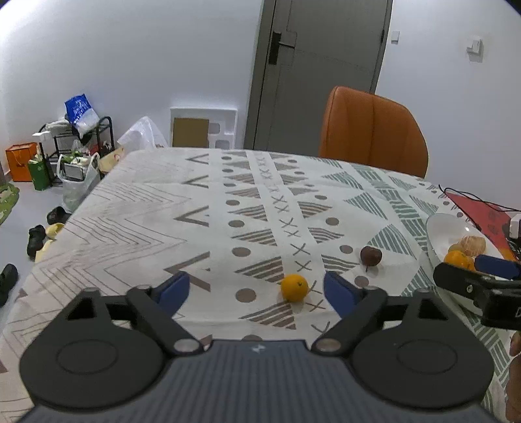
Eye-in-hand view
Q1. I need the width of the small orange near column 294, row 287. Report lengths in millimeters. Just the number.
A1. 25

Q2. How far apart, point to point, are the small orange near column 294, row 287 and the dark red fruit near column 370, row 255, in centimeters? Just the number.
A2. 11

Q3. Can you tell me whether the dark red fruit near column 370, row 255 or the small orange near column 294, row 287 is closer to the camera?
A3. small orange

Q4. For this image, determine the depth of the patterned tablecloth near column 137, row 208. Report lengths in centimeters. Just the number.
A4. 28

